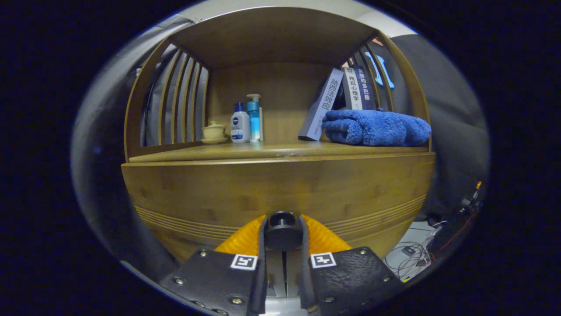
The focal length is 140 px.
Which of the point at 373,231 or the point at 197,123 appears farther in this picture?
the point at 197,123

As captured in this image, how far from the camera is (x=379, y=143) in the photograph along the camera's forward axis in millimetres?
155

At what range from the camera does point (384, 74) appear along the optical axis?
222 mm

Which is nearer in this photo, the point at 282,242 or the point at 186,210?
the point at 282,242

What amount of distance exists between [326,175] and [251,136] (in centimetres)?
35.3

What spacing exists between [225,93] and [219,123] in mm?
151

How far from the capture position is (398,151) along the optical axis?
0.15 metres

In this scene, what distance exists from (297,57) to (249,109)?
0.31m

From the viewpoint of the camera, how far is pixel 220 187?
12.9 centimetres

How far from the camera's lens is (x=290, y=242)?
0.352ft

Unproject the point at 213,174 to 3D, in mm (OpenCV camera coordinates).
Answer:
(-68, 12, 126)

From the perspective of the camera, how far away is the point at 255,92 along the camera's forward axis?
49.9 centimetres

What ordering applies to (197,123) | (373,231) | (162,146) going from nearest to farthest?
1. (373,231)
2. (162,146)
3. (197,123)

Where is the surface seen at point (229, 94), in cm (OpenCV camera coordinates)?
(-22.3, -32.4, 49.0)

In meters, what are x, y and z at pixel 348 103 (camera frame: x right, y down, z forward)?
(0.171, -0.183, 0.325)

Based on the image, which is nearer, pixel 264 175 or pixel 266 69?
pixel 264 175

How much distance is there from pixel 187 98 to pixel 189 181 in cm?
36.3

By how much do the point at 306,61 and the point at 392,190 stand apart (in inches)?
23.33

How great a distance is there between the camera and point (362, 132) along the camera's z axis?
0.16 meters

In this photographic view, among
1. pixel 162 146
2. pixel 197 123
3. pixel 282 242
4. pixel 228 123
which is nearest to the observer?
pixel 282 242

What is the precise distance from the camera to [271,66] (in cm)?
45.3

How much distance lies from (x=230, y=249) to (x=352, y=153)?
0.15 m

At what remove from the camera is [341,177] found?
136 millimetres
